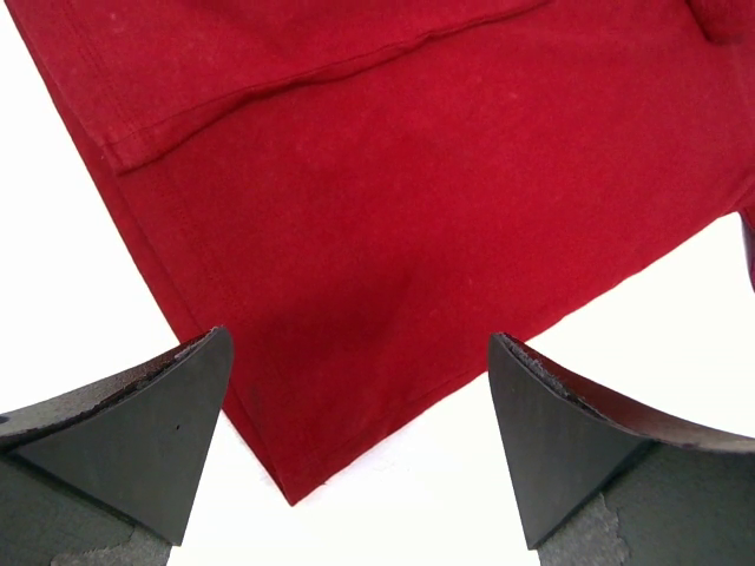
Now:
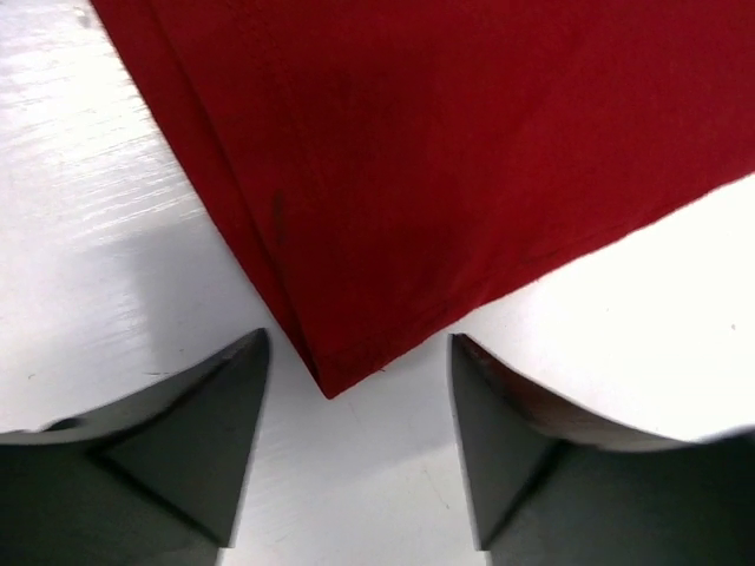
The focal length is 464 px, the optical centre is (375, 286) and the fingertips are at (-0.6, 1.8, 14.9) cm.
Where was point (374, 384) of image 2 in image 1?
[322, 494]
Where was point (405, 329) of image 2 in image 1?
[335, 455]
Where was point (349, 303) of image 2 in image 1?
[297, 440]
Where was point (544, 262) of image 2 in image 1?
[420, 403]
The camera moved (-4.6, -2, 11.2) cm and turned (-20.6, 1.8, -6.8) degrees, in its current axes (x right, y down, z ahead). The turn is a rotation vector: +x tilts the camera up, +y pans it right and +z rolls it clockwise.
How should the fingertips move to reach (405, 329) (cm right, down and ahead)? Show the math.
Match in image 1: (335, 455)
Lens distortion: small
Corrected for the turn = (335, 455) rotated by (20.6, -1.8, 6.8) degrees = (314, 276)
Parallax in x = 314 − 405 = -91 px
Pixels from centre = 314 − 375 = -61 px
Depth = (focal length × move right − pixels from centre × move ahead) ÷ parallax = (464 × (-4.6) − (-61) × 11.2) ÷ (-91) = (-2134.4 − (-683.2)) ÷ (-91) = -1451.2 ÷ (-91) = 15.9 cm
Right of the camera = (x − centre x) × depth ÷ focal length = (405 − 375) × 15.9 ÷ 464 = 1.0 cm
Down from the camera = (y − centre y) × depth ÷ focal length = (329 − 286) × 15.9 ÷ 464 = 1.5 cm
Offset = (right, down, depth) − fingertips = (1.0, 1.5, 15.9) − (-0.6, 1.8, 14.9) = (1.6, -0.3, 1.0) cm
Between the fingers? maybe
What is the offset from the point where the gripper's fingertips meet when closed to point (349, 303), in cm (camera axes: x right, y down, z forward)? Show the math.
Match in image 1: (297, 440)
Lens distortion: small
Corrected for the turn = (297, 440) rotated by (20.6, -1.8, 6.8) degrees = (279, 258)
Parallax in x = 279 − 349 = -70 px
Pixels from centre = 279 − 375 = -96 px
Depth = (focal length × move right − pixels from centre × move ahead) ÷ parallax = (464 × (-4.6) − (-96) × 11.2) ÷ (-70) = (-2134.4 − (-1075.2)) ÷ (-70) = -1059.2 ÷ (-70) = 15.1 cm
Right of the camera = (x − centre x) × depth ÷ focal length = (349 − 375) × 15.1 ÷ 464 = -0.8 cm
Down from the camera = (y − centre y) × depth ÷ focal length = (303 − 286) × 15.1 ÷ 464 = 0.6 cm
Offset = (right, down, depth) − fingertips = (-0.8, 0.6, 15.1) − (-0.6, 1.8, 14.9) = (-0.2, -1.2, 0.2) cm
Between the fingers? maybe
